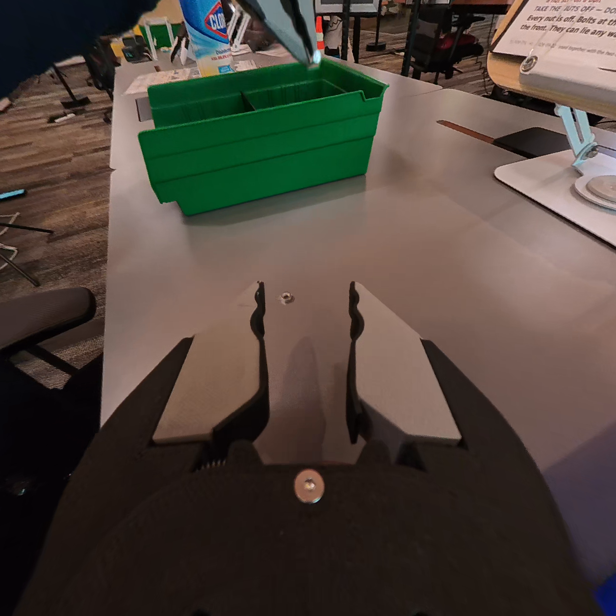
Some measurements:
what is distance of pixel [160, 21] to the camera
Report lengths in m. 1.241 m
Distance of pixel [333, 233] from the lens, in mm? 301 mm
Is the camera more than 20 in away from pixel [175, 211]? No
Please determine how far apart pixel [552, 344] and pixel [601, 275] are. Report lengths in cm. 10.5 cm
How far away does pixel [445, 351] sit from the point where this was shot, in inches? 7.9 in
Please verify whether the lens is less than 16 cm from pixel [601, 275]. No
